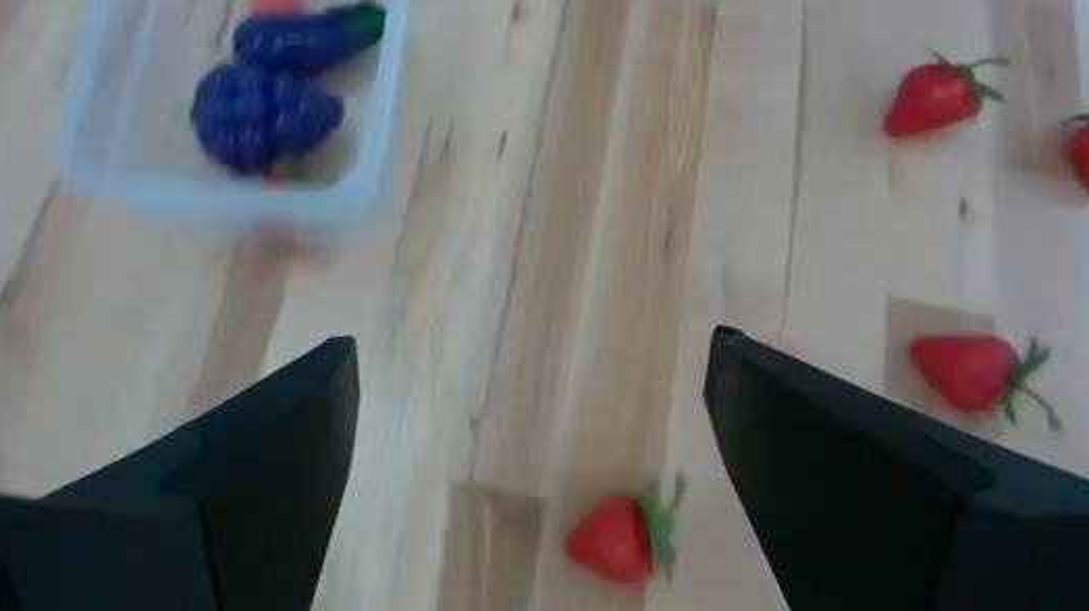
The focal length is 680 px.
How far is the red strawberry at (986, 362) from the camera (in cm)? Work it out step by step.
True span ≈ 2.9 cm
Opposite edges: (984, 410), (988, 336)
Apparent span = √((988 − 984)² + (410 − 336)²) = 74 px
Depth = focal length × true span ÷ apparent span = 680 × 2.9 ÷ 74 = 26.6 cm
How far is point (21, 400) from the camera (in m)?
0.295
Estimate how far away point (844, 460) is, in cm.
7.1
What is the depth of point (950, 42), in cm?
33.7
